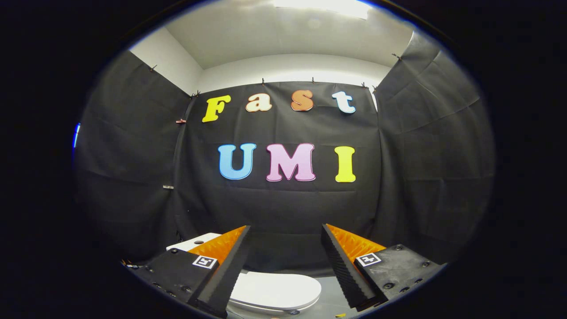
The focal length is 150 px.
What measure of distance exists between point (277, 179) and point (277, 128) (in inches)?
18.30

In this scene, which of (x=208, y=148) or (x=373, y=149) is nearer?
(x=373, y=149)

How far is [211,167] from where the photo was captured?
108.1 centimetres

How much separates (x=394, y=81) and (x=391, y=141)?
1.940 feet

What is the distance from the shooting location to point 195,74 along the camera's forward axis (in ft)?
4.83

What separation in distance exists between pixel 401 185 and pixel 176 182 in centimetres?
179.6

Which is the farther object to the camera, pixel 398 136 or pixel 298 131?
pixel 298 131

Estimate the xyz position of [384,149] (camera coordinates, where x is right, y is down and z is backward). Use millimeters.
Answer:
(744, -136, -932)

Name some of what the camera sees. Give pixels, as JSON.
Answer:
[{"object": "grey floor", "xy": [325, 303]}]

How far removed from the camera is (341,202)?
3.067 feet

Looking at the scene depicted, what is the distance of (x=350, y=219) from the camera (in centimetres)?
91.1

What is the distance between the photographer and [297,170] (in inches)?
39.92

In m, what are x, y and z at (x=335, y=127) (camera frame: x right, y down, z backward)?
(0.381, -0.345, -1.071)

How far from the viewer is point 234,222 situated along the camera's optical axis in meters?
0.97

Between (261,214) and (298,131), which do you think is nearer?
(261,214)

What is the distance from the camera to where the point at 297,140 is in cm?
107.6

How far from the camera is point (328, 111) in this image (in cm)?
111.7

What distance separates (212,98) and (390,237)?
2.21 meters
